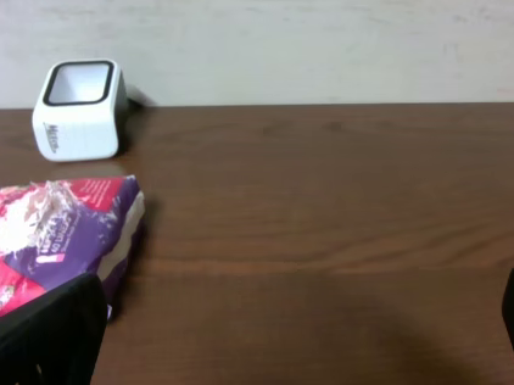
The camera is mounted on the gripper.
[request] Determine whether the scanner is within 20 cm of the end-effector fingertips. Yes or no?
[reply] No
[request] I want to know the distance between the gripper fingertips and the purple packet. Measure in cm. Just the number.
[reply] 24.0
